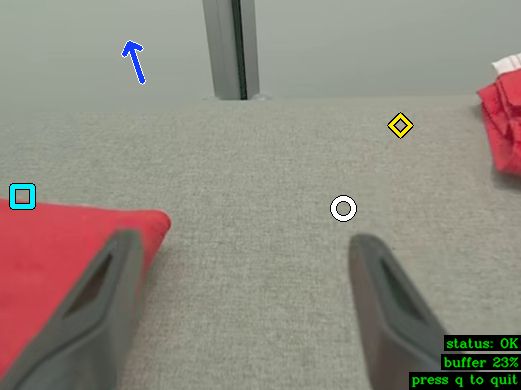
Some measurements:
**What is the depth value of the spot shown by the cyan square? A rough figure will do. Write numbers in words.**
twelve inches

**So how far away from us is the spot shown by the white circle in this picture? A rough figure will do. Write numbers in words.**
eleven inches

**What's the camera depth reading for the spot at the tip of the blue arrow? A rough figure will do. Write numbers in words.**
twenty-eight inches

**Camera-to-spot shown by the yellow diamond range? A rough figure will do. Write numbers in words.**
fifteen inches

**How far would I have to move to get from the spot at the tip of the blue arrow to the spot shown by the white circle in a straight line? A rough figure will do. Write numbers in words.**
twenty-one inches

